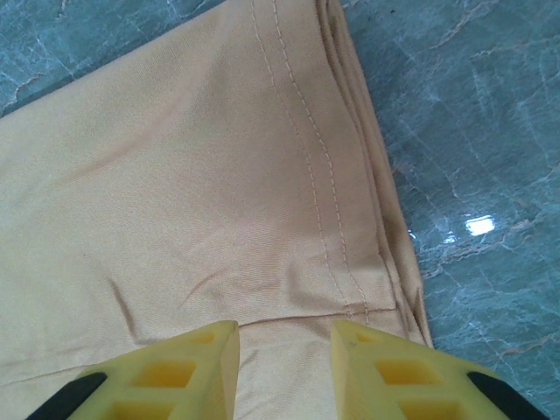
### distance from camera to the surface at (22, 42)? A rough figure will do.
122 mm

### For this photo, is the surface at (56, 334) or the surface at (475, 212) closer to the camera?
The surface at (475, 212)

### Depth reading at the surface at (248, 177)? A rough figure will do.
124 mm

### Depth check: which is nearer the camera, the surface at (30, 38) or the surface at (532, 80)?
The surface at (532, 80)

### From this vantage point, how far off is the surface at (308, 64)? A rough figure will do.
106 mm

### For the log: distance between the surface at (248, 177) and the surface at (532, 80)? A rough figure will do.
92 mm

